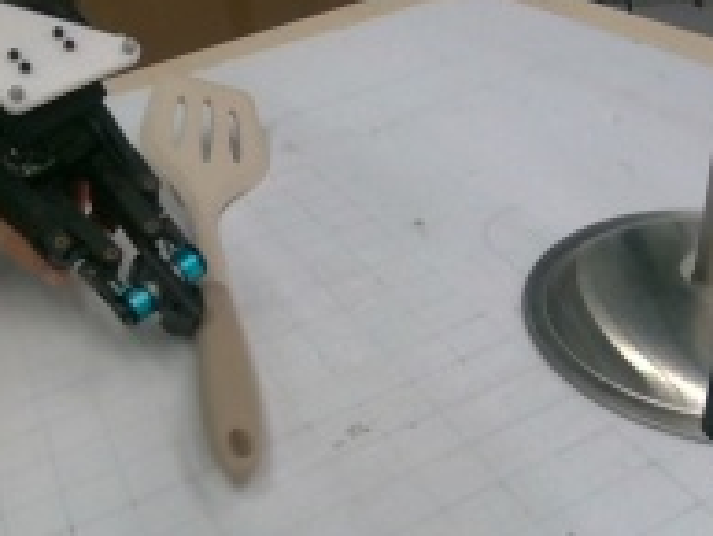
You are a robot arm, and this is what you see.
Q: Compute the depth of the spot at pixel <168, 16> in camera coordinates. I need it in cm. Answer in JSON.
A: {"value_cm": 202.3}
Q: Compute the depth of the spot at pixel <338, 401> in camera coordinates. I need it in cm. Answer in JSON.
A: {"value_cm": 32.3}
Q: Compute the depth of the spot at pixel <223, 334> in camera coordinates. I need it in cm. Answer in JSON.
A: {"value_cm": 33.5}
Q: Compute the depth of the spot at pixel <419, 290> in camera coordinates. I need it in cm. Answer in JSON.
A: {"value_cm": 38.0}
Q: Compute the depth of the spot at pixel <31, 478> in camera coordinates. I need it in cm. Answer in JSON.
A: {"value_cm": 30.0}
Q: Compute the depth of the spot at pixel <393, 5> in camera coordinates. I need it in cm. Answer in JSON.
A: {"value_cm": 72.2}
